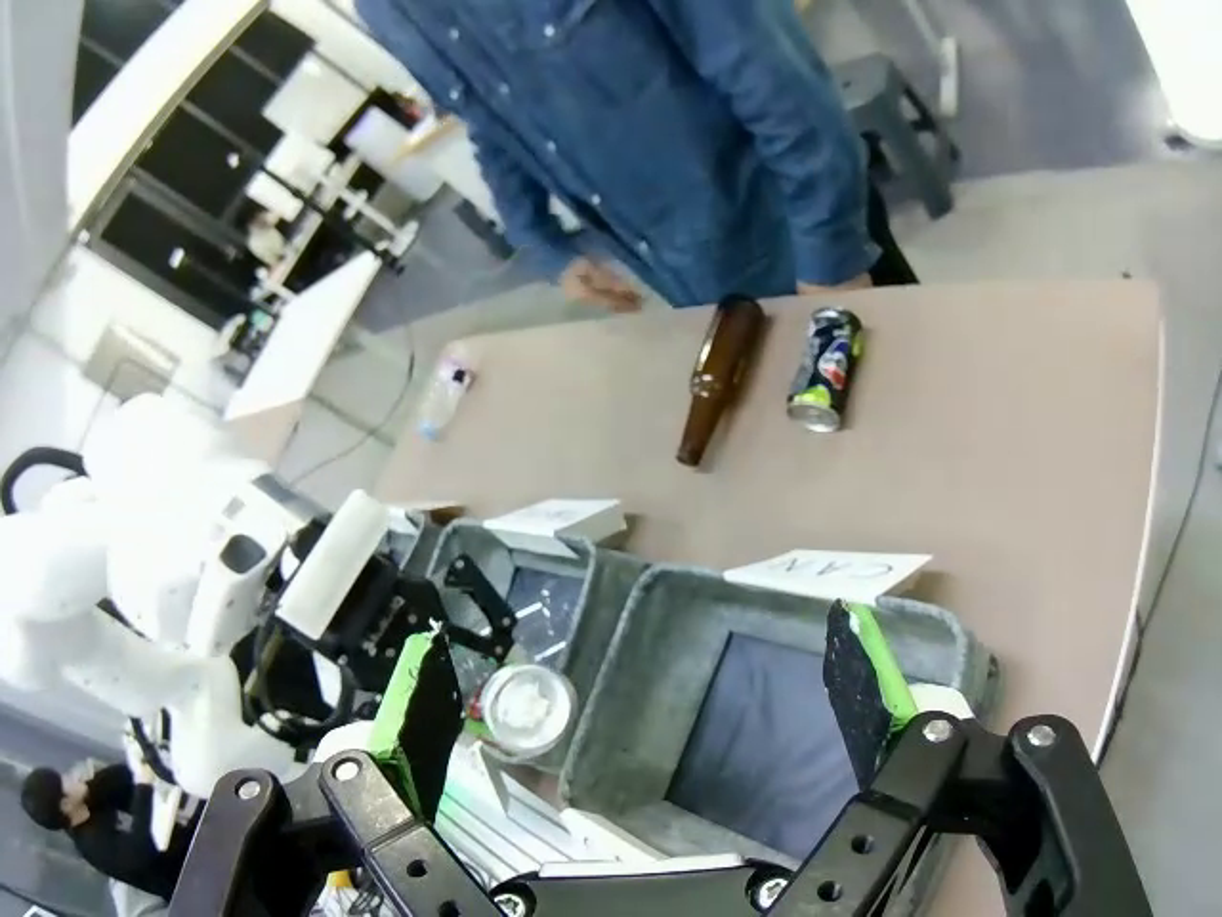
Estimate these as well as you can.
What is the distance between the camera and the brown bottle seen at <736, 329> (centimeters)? 72.9 centimeters.
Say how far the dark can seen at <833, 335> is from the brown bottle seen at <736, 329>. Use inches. 5.1 inches.
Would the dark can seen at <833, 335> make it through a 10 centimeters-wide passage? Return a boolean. True
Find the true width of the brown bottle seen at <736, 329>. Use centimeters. 5.1 centimeters.
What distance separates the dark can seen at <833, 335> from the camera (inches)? 24.7 inches.
